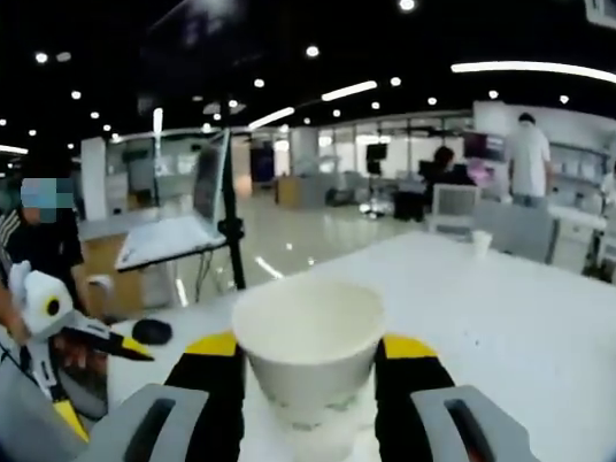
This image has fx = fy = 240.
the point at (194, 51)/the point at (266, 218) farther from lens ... point at (266, 218)
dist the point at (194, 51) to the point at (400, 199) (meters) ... 4.37
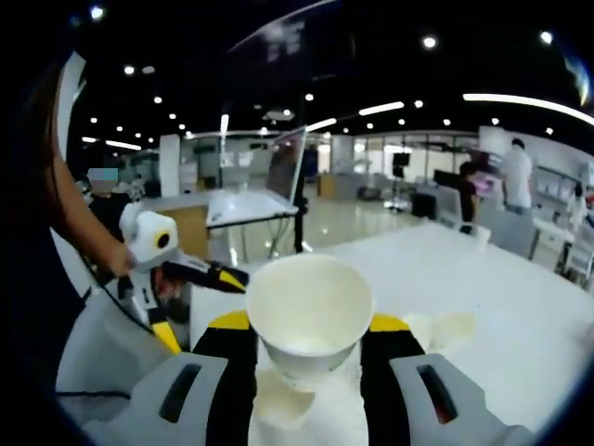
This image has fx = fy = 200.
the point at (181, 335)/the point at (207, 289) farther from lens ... point at (207, 289)
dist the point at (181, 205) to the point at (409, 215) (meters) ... 4.66
